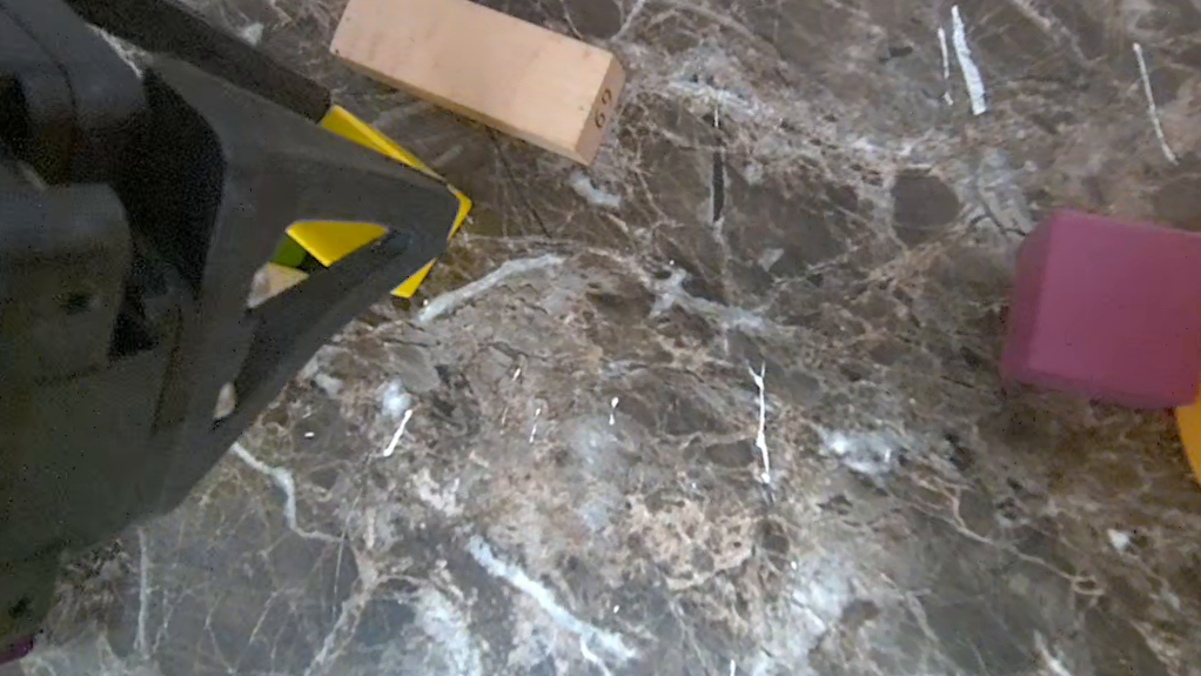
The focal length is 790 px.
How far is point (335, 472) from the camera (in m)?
0.21
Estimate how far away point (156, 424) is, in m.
0.11
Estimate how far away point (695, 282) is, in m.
0.20
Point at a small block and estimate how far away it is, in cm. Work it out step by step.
Pixel: (1114, 282)
Endpoints: (1095, 397), (1125, 221)
Apparent size = √((1125 - 1095)² + (397 - 221)²) = 179 px
True size ≈ 3.2 cm
Distance = focal length × true size / apparent size = 790 × 3.2 / 179 = 14.1 cm
